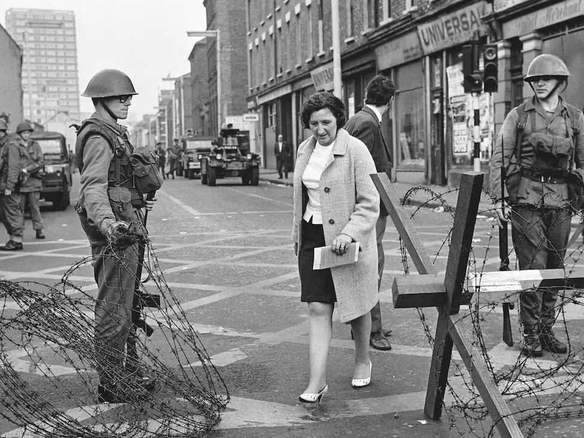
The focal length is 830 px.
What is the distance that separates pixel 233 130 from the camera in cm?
3387

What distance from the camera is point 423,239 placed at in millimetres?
11631

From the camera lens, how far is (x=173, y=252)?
36.4 ft

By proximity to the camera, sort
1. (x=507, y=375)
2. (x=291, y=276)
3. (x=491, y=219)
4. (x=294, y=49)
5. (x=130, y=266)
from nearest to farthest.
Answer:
(x=507, y=375), (x=130, y=266), (x=291, y=276), (x=491, y=219), (x=294, y=49)

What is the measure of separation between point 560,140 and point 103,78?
114 inches

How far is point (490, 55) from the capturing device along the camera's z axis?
16572mm

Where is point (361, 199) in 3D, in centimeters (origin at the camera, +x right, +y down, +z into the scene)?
(38, -11, 454)

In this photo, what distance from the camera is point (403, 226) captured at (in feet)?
13.0

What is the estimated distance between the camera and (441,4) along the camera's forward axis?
2330 centimetres

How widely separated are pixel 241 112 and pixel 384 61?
1553 inches

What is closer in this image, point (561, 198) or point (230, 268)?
point (561, 198)

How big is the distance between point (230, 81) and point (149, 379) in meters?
62.6

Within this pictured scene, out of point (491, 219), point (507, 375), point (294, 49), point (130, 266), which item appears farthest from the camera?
point (294, 49)

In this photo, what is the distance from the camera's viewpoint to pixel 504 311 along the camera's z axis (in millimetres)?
5463

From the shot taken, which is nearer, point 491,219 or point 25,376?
point 25,376

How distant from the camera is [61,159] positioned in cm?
2071

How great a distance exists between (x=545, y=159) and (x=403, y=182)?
21515 millimetres

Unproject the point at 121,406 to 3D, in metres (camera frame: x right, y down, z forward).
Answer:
(-0.87, 0.96, 4.22)

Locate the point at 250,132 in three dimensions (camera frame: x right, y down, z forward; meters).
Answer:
(-2.75, -5.69, 54.53)

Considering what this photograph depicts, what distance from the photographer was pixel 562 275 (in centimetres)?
341

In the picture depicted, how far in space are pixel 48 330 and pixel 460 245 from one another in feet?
6.27

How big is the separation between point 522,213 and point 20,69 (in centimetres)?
7311

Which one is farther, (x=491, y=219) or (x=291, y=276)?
(x=491, y=219)
